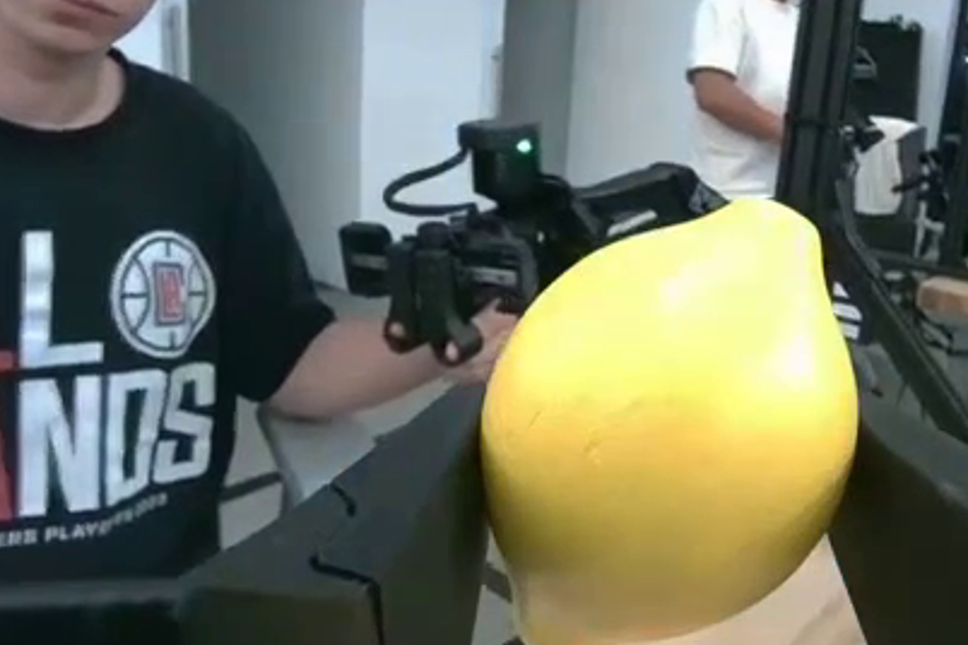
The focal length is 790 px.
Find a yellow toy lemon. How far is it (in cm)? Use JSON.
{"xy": [675, 395], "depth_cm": 8.0}
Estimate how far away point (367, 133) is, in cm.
380.7
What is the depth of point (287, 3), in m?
3.867
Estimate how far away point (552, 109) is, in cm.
477.4
